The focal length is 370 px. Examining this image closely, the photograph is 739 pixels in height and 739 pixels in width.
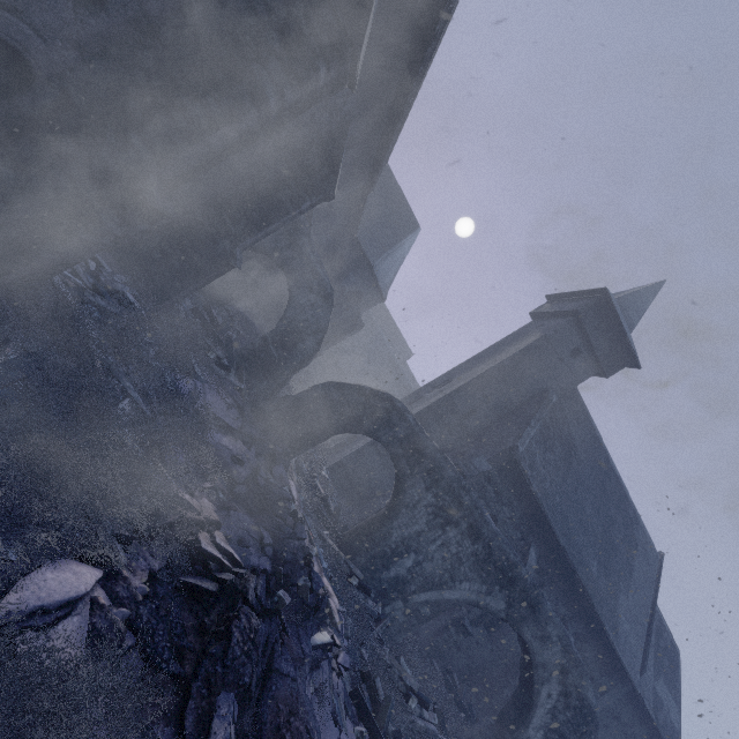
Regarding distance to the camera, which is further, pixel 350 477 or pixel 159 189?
pixel 350 477

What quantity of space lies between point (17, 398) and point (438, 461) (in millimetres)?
9148

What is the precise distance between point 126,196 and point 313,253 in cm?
767

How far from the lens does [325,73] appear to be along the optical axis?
4285 millimetres

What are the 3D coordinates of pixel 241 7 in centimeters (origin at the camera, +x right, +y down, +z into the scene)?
(-139, -393, 402)

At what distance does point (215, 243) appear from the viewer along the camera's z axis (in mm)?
8250

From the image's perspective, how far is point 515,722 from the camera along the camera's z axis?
37.1ft

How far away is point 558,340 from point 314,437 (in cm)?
1317

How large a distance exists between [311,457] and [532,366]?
11.0 metres

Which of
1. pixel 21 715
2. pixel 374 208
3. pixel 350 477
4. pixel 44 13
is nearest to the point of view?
pixel 21 715

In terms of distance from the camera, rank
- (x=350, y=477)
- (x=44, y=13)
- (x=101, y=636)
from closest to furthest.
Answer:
(x=101, y=636)
(x=44, y=13)
(x=350, y=477)

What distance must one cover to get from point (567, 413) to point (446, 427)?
21.3 ft

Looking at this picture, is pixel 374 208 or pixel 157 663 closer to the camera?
pixel 157 663

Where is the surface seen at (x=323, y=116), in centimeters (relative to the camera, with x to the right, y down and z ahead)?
(-93, -516, 753)

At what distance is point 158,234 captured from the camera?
8078 millimetres

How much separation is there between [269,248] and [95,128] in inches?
283

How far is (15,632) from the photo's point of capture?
2.37 metres

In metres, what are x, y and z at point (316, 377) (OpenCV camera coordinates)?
(-5.15, 0.74, 36.19)

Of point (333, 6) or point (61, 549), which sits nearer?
point (61, 549)

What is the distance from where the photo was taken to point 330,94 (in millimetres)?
4738

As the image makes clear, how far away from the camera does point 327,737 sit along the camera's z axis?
5.25 metres

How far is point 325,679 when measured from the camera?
19.0 feet

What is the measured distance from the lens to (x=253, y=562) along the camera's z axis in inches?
213
